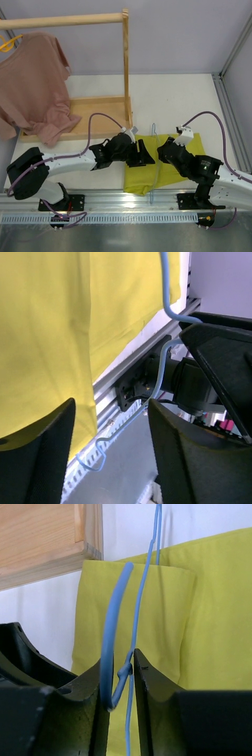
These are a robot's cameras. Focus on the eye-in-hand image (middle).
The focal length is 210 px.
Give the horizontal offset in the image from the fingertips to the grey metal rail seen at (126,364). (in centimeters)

2.3cm right

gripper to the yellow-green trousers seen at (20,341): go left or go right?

left

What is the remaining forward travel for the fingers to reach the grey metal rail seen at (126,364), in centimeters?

16.1cm

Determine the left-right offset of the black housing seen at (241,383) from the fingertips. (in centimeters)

7.9cm right

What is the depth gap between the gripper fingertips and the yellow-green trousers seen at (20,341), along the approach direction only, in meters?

0.050m

